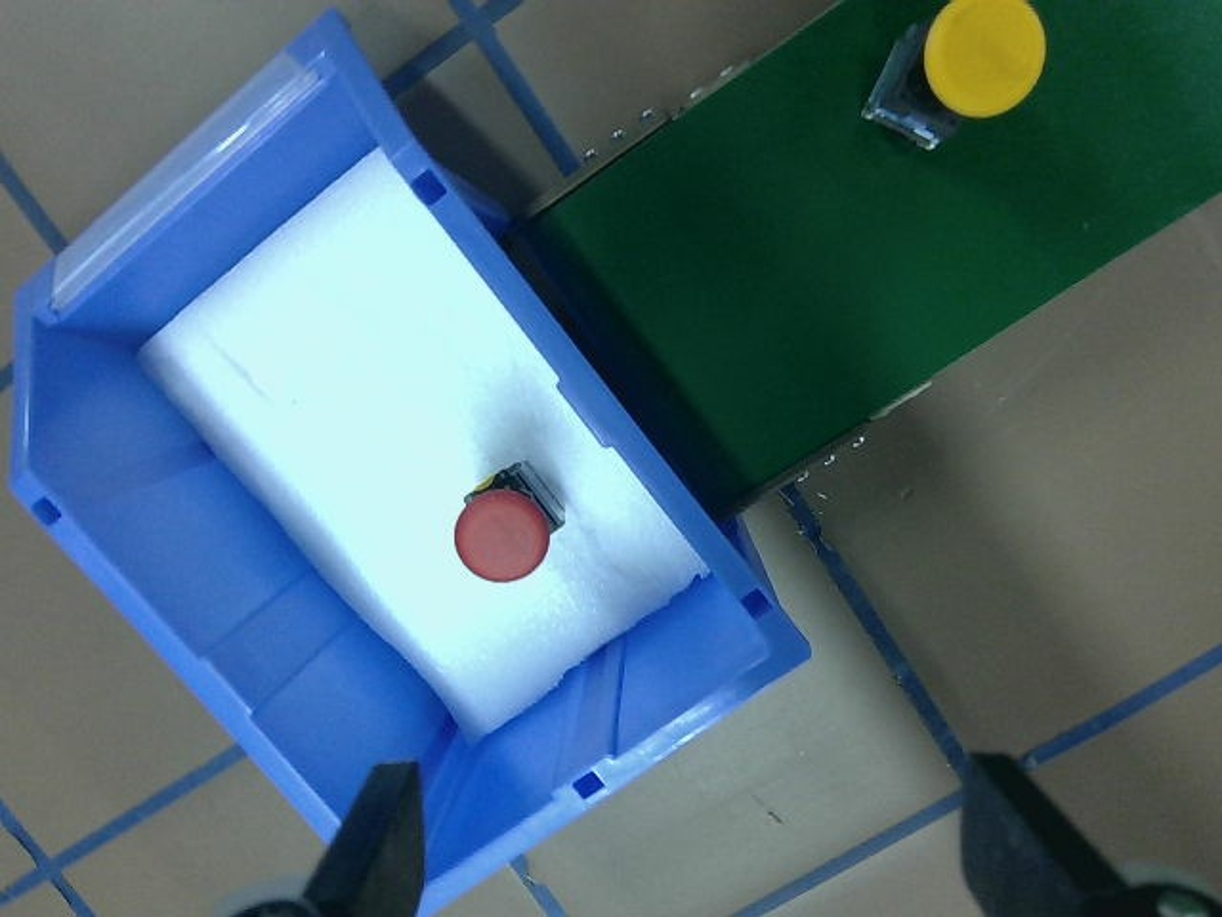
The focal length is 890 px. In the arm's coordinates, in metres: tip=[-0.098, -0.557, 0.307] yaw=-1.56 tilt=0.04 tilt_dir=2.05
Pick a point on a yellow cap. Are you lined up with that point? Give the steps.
Yellow cap: pixel (986, 46)
Going straight down, the gripper lands at: (667, 495)
Error right in the picture ≈ 0.106 m
Error up in the picture ≈ 0.172 m
Picture right, in the arm's axes = (cos(yaw), sin(yaw)) = (cos(-1.56), sin(-1.56)) = (0.011, -1.000)
Picture up, in the arm's axes = (-sin(yaw), cos(yaw)) = (1.000, 0.011)
Move = error right × picture right + error up × picture up = 0.106 × (0.011, -1.000) + 0.172 × (1.000, 0.011) = (0.173, -0.104) m
New position = tip + move = (-0.098, -0.557) + (0.173, -0.104) = (0.075, -0.661) m
Distance to move = √(0.173² + (-0.104)²) = 0.202 m
Lined up (within 0.02 m)? 0.202 ≥ 0.02, so no
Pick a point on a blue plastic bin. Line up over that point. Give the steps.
Blue plastic bin: pixel (111, 469)
Going straight down, the gripper lands at: (667, 495)
Error right in the picture ≈ -0.230 m
Error up in the picture ≈ 0.032 m
Picture right, in the arm's axes = (cos(yaw), sin(yaw)) = (cos(-1.56), sin(-1.56)) = (0.011, -1.000)
Picture up, in the arm's axes = (-sin(yaw), cos(yaw)) = (1.000, 0.011)
Move = error right × picture right + error up × picture up = -0.230 × (0.011, -1.000) + 0.032 × (1.000, 0.011) = (0.029, 0.230) m
New position = tip + move = (-0.098, -0.557) + (0.029, 0.230) = (-0.069, -0.327) m
Distance to move = √(0.029² + 0.230²) = 0.232 m
Lined up before the move (within 0.02 m)? 0.232 ≥ 0.02, so no
